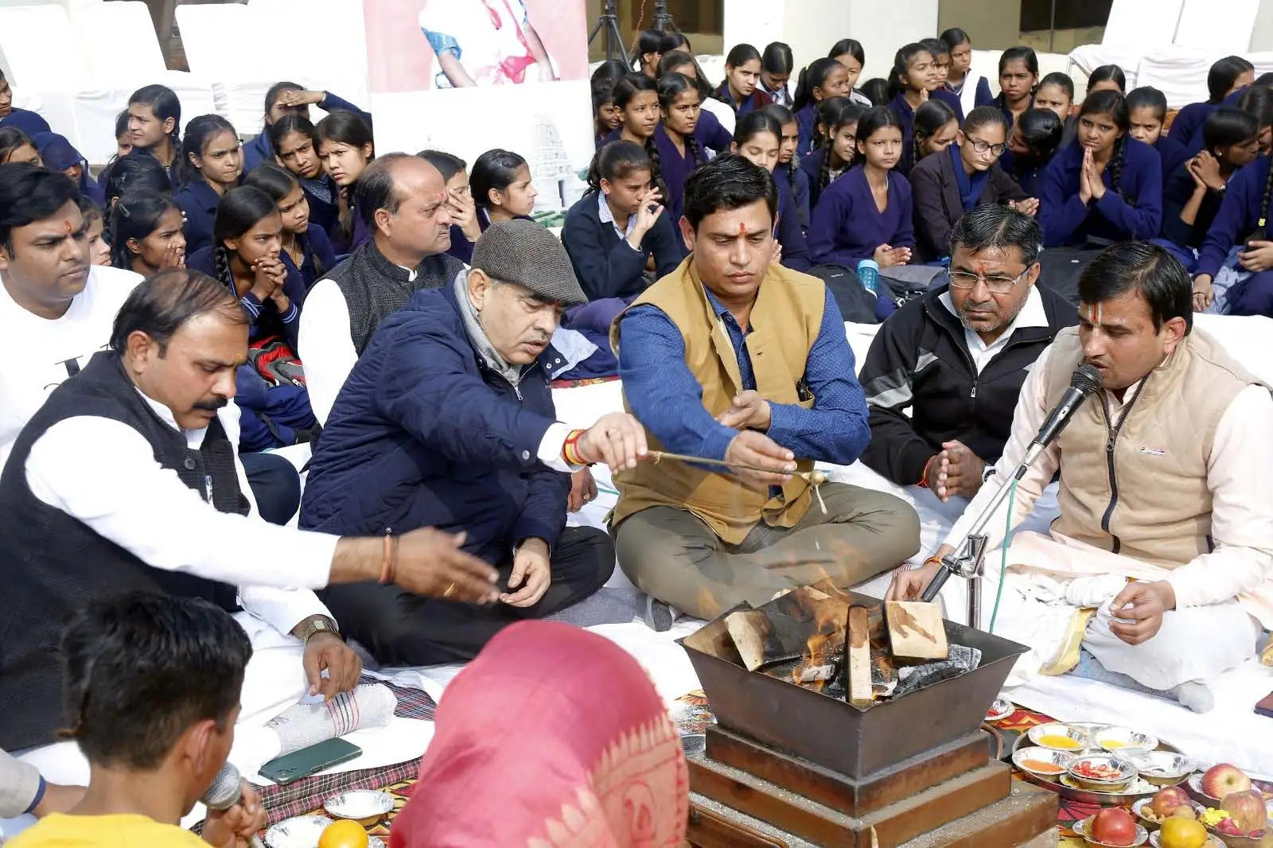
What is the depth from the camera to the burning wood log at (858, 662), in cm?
252.0
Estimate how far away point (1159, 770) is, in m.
2.916
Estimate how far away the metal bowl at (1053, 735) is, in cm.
304.3
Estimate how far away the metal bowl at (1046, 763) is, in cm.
293.8
